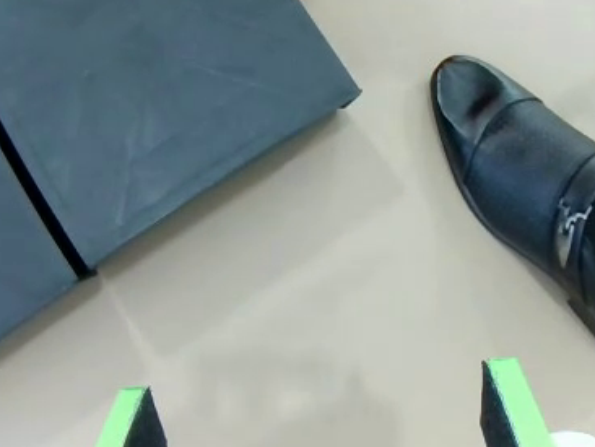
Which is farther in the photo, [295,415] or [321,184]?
[321,184]

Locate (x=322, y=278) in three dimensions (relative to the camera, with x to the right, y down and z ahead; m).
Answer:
(0.018, 0.039, 0.415)

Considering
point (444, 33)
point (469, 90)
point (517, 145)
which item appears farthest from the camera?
point (444, 33)

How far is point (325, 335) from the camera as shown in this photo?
0.404 metres

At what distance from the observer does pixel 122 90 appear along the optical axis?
1.194 ft

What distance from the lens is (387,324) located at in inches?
16.02

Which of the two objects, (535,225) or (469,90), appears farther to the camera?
(469,90)

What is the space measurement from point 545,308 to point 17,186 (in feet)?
1.244

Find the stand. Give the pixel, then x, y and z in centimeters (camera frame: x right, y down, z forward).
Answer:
[36, 99], at (-17.0, -8.0, 35.4)

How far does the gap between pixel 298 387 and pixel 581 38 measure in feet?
1.273

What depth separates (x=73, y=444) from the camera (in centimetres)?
38.0

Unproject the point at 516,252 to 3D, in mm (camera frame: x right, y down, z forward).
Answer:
(163, 22, 421)

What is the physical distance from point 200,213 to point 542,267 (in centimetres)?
24.8

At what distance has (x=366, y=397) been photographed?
393 mm

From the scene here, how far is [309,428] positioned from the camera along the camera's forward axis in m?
0.387

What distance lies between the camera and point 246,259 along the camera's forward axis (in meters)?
0.418

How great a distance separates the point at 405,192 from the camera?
433 mm

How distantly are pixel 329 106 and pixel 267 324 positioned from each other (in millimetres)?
154
